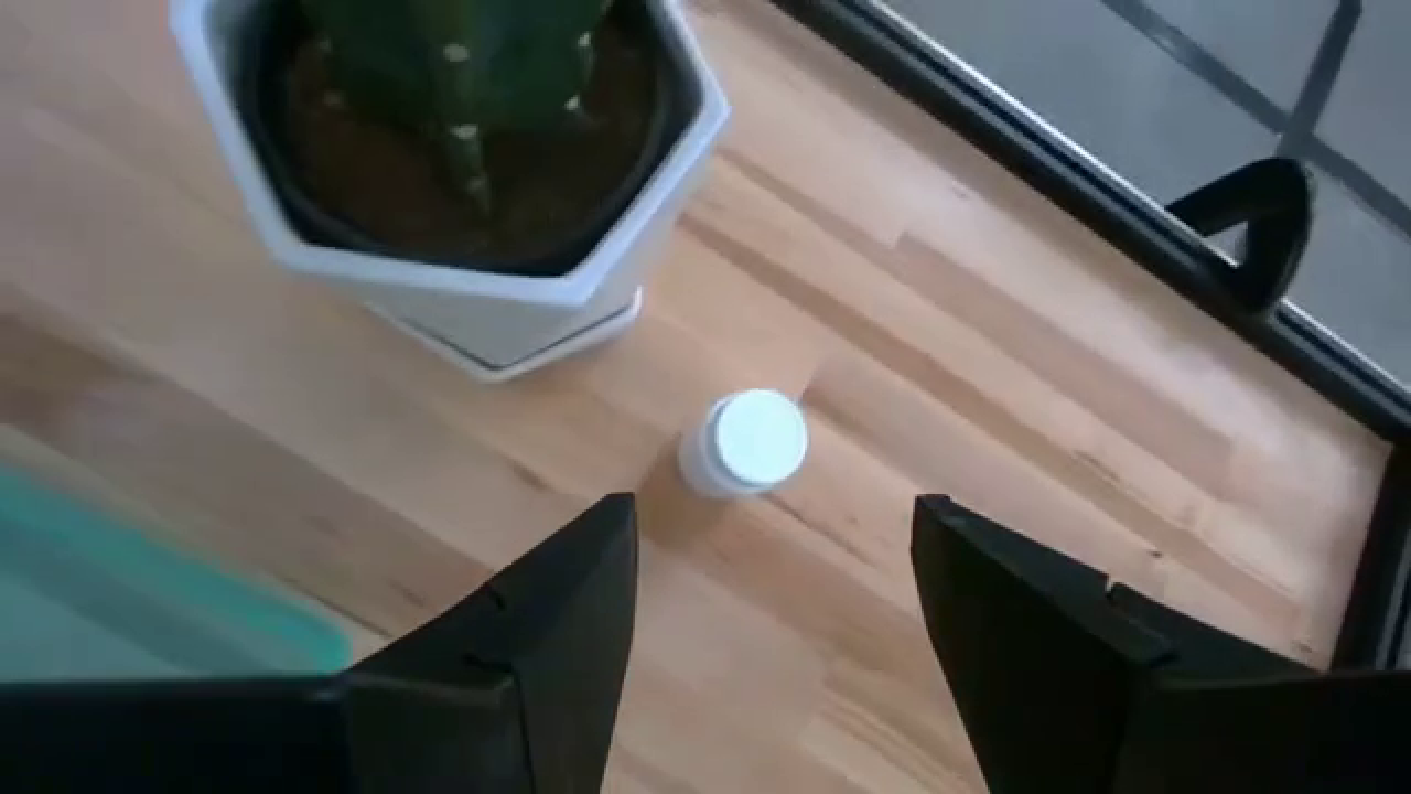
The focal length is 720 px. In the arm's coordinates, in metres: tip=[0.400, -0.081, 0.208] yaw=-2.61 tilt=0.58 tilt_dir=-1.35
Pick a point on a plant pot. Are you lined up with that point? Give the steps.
Plant pot: pixel (569, 316)
Spot straight below the gripper: (649, 531)
Offset right in the image ~ -0.036 m
Offset up in the image ~ 0.059 m
Image right, in the arm's axes = (cos(yaw), sin(yaw)) = (cos(-2.61), sin(-2.61)) = (-0.862, -0.507)
Image up, in the arm's axes = (-sin(yaw), cos(yaw)) = (0.507, -0.862)
Move = offset right * image right + offset up * image up = -0.036 * (-0.862, -0.507) + 0.059 * (0.507, -0.862) = (0.061, -0.033) m
Goal = tip + move = (0.400, -0.081) + (0.061, -0.033) = (0.461, -0.114) m
Length of the move = sqrt(0.061**2 + (-0.033)**2) = 0.069 m
Lined up (within 0.02 m)? 0.069 >= 0.02, so no
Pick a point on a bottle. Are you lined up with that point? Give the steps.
Bottle: pixel (741, 453)
Spot straight below the gripper: (649, 531)
Offset right in the image ~ 0.027 m
Offset up in the image ~ 0.027 m
Image right, in the arm's axes = (cos(yaw), sin(yaw)) = (cos(-2.61), sin(-2.61)) = (-0.862, -0.507)
Image up, in the arm's axes = (-sin(yaw), cos(yaw)) = (0.507, -0.862)
Move = offset right * image right + offset up * image up = 0.027 * (-0.862, -0.507) + 0.027 * (0.507, -0.862) = (-0.010, -0.037) m
Goal = tip + move = (0.400, -0.081) + (-0.010, -0.037) = (0.390, -0.118) m
Length of the move = sqrt((-0.010)**2 + (-0.037)**2) = 0.038 m
Lined up (within 0.02 m)? 0.038 >= 0.02, so no
